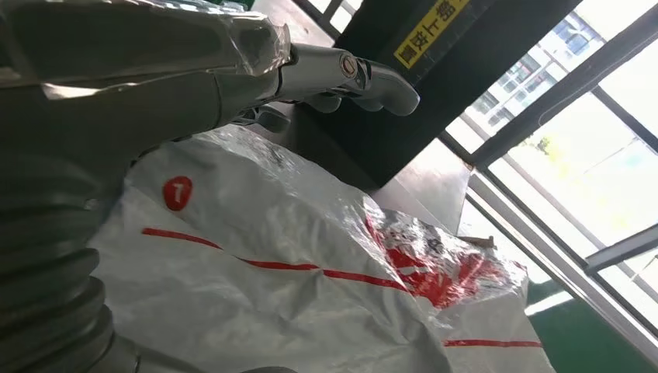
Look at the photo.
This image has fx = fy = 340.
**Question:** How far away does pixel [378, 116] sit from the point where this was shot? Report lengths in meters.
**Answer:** The camera is 0.368 meters from pixel [378, 116].

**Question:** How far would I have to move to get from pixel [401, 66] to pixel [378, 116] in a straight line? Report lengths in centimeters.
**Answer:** Estimated: 5.7 centimeters.

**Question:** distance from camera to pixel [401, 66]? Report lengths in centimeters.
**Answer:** Around 33.7 centimeters.

